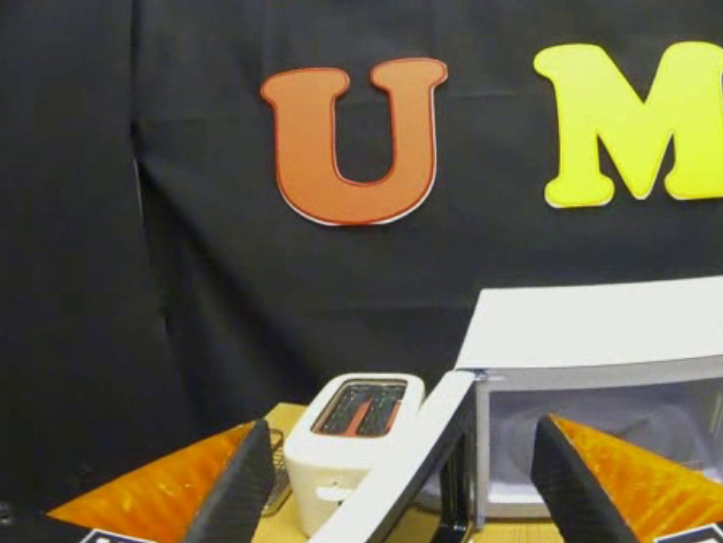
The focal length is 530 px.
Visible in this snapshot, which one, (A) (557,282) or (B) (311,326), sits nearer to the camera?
(A) (557,282)

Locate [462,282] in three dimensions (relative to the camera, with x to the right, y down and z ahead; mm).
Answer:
(152, 21, 761)

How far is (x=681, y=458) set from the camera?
461 millimetres

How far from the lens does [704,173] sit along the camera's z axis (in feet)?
2.111

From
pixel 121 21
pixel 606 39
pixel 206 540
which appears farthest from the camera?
pixel 121 21

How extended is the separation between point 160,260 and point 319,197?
319mm

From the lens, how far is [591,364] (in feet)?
1.265

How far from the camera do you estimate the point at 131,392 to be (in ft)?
2.705

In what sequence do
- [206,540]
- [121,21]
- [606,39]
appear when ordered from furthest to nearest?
[121,21] > [606,39] > [206,540]

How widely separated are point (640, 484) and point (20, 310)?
83.8 centimetres

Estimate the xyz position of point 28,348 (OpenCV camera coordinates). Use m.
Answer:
(-0.534, 0.157, 0.693)

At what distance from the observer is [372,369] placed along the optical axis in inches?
32.04

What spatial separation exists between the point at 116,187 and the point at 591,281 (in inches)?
30.88

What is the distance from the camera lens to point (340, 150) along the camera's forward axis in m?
0.775

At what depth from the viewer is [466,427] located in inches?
15.98

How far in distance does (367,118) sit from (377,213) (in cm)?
16.7

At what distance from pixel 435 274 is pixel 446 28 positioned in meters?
0.437

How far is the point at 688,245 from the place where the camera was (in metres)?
0.672

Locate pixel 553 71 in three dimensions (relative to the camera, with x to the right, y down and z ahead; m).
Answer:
(0.285, -0.336, 0.676)

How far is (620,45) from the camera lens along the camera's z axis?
640 mm

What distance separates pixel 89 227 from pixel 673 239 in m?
0.926

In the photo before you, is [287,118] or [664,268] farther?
[287,118]

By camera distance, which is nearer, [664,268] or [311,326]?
[664,268]
